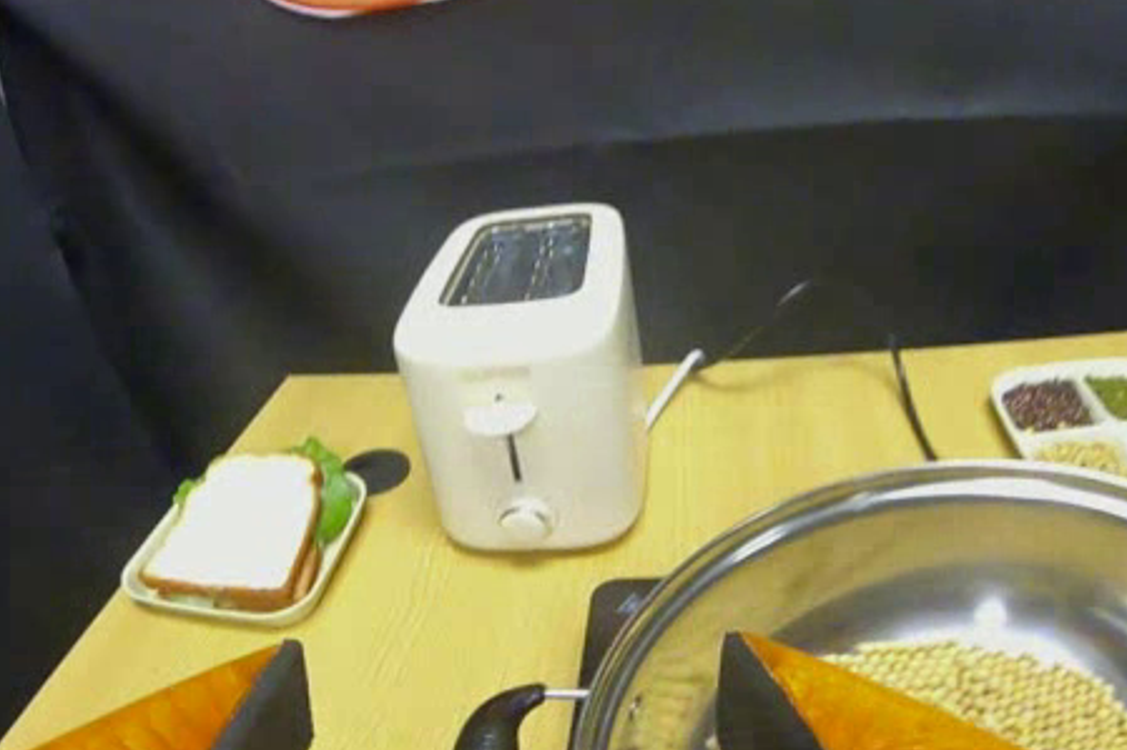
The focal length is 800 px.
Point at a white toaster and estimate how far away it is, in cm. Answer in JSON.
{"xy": [515, 327], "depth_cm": 39.9}
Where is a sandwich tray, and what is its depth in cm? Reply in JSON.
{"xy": [169, 603], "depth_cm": 39.2}
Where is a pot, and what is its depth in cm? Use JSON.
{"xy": [1040, 560], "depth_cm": 27.3}
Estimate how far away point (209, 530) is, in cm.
42.5
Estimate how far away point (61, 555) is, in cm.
66.2
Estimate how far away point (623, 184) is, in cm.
65.9
